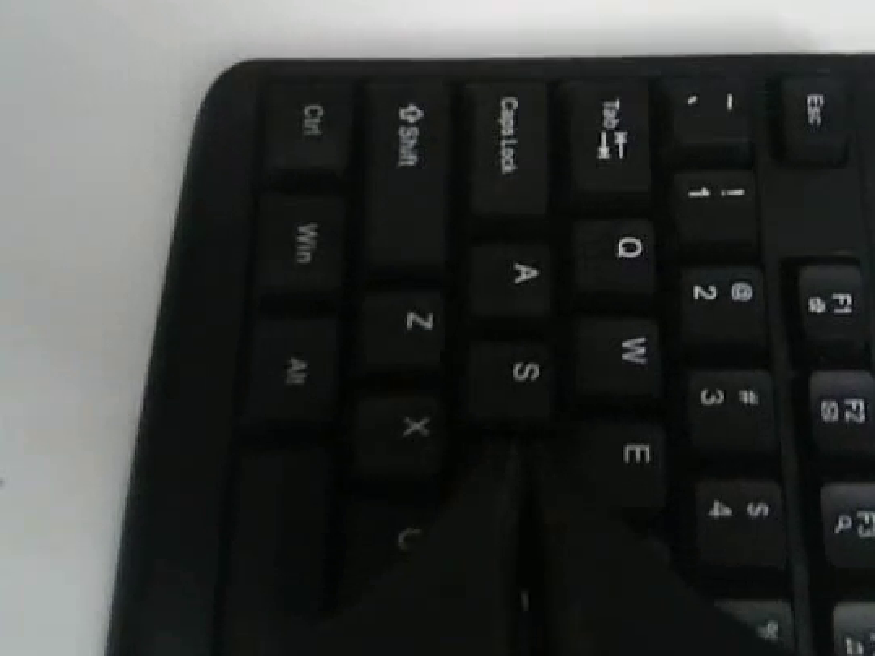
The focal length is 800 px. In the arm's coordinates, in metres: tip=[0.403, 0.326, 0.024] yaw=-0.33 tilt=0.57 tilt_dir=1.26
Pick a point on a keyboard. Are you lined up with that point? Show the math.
Keyboard: pixel (650, 268)
Spot straight below the gripper: (525, 537)
Error right in the image ≈ 0.022 m
Error up in the image ≈ 0.048 m
Image right, in the arm's axes = (cos(yaw), sin(yaw)) = (cos(-0.33), sin(-0.33)) = (0.946, -0.324)
Image up, in the arm's axes = (-sin(yaw), cos(yaw)) = (0.324, 0.946)
Move = error right · image right + error up · image up = 0.022 · (0.946, -0.324) + 0.048 · (0.324, 0.946) = (0.036, 0.038) m
Target = tip + move = (0.403, 0.326) + (0.036, 0.038) = (0.439, 0.364) m
Length of the move = √(0.036² + 0.038²) = 0.052 m
Lined up (within 0.02 m)? 0.052 ≥ 0.02, so no
